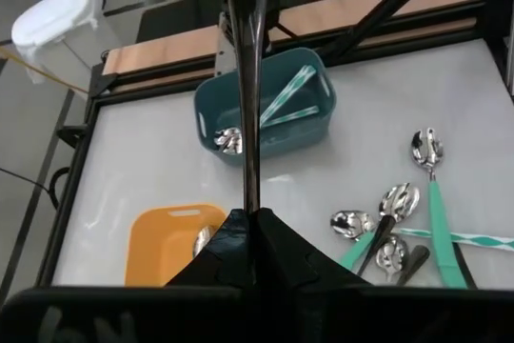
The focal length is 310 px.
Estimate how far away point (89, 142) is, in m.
0.661
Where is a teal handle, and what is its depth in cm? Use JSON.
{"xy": [450, 272], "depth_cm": 34.9}
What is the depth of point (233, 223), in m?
0.093
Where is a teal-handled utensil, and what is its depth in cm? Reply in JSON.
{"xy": [427, 151], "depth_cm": 41.5}
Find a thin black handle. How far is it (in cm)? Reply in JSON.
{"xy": [419, 255], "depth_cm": 36.4}
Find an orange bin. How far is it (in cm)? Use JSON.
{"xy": [168, 227], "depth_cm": 46.7}
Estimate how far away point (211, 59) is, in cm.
62.6
